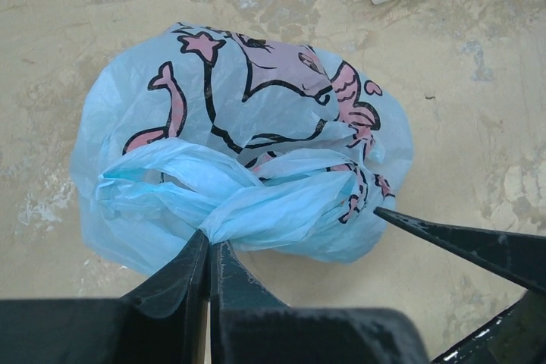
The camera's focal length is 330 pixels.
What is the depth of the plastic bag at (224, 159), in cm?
22.9
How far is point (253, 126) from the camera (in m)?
0.218
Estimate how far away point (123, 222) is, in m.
0.169
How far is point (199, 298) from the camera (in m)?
0.094
